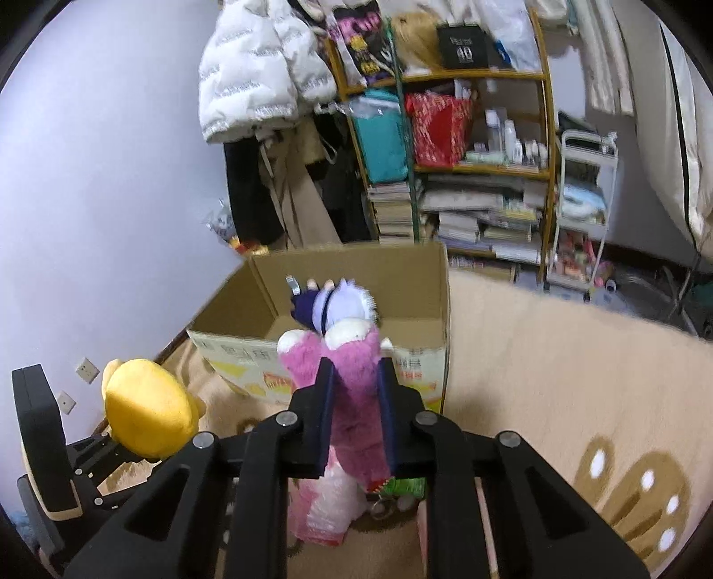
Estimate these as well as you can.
depth of the point at (416, 116)
I need it in cm. Round it. Digits only.
Answer:
74
depth of the point at (137, 222)
I need it in cm. Round it. Digits only.
Answer:
82
depth of the point at (284, 178)
I need it in cm. Round it. Digits only.
Answer:
97
depth of the point at (153, 417)
I need it in cm. Round it. Digits only.
Answer:
15
depth of the point at (323, 299)
I need it in cm. Round it. Digits only.
Answer:
32
depth of the point at (192, 404)
I need it in cm. Round it. Digits only.
Answer:
18
